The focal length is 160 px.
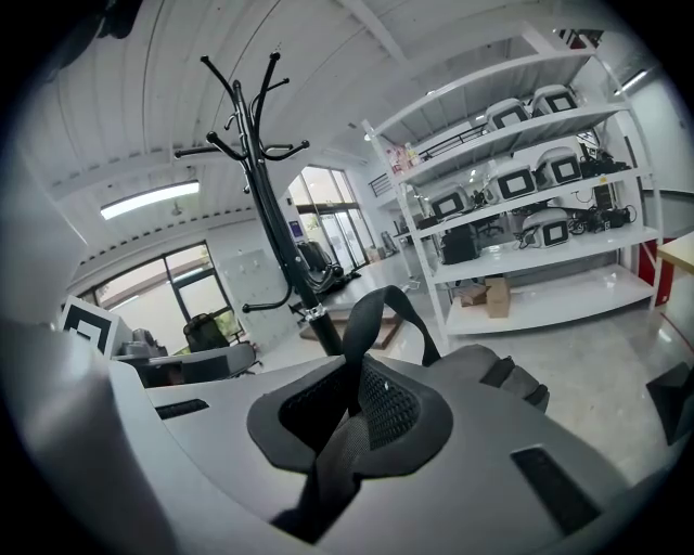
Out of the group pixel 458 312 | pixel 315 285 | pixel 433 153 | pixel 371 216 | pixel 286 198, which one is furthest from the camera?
pixel 371 216

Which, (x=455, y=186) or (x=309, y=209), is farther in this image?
(x=309, y=209)

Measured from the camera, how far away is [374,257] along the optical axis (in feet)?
21.356

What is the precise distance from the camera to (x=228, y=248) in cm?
282.8

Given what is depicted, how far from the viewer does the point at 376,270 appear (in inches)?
179.74

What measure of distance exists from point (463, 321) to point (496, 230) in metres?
3.354

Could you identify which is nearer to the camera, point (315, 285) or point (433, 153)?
point (315, 285)

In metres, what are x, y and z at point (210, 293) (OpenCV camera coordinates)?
(-2.913, 0.322, 2.668)

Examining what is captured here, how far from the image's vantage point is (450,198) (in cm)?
103.5

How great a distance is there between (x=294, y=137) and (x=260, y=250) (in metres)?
2.073

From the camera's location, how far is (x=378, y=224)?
23.234ft

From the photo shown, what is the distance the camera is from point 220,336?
2058 mm

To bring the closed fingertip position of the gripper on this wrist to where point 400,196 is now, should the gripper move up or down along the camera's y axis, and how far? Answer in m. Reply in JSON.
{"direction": "up", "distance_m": 0.617}

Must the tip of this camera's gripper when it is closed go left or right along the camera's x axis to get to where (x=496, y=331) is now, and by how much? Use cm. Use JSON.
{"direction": "right", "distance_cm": 105.0}

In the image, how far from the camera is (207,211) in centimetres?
233.6

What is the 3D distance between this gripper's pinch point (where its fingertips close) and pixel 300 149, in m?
0.444

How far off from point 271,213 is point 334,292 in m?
3.853

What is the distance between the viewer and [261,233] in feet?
11.069

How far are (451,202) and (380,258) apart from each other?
5.395 m

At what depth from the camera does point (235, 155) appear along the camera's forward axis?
0.846 ft

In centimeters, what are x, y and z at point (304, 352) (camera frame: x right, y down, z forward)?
(-74.3, 109.9, 219.8)

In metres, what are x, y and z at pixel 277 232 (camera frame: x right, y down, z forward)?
(-0.161, -0.092, 0.313)

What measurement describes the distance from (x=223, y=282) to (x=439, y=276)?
363.3cm

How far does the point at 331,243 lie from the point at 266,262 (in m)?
2.691

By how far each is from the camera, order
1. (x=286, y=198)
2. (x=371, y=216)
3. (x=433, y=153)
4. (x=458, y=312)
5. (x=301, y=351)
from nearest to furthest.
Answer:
1. (x=458, y=312)
2. (x=301, y=351)
3. (x=286, y=198)
4. (x=433, y=153)
5. (x=371, y=216)

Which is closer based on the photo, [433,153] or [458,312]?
[458,312]

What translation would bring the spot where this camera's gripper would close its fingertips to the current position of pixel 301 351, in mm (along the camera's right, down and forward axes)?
(-788, 1059, 2147)
